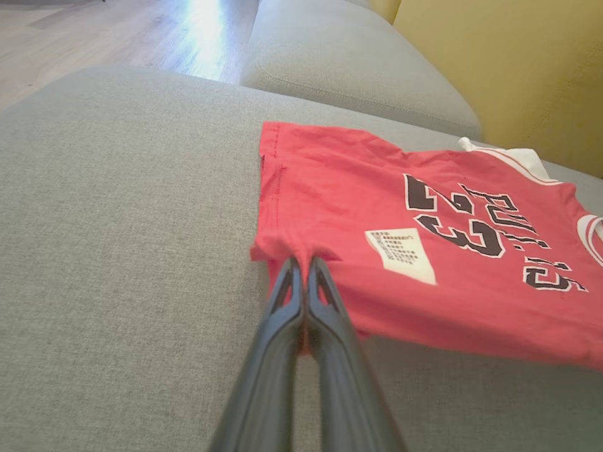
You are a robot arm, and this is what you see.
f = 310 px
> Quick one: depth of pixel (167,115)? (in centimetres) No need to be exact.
34 centimeters
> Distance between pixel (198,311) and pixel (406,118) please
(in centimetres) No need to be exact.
63 centimeters
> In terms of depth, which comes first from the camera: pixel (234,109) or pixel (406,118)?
pixel (234,109)
